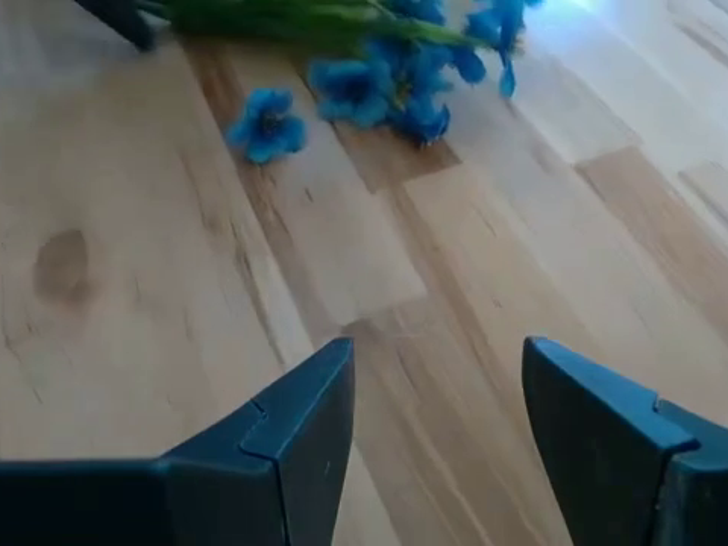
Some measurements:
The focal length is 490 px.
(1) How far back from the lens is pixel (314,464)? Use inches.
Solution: approx. 2.9 inches
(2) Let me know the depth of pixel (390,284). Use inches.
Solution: approx. 6.9 inches
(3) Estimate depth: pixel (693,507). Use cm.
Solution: approx. 5.1 centimetres
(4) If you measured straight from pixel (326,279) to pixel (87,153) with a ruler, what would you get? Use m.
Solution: approx. 0.113 metres
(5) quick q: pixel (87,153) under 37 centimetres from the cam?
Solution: yes
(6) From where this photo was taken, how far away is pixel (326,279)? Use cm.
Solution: approx. 17.5 centimetres
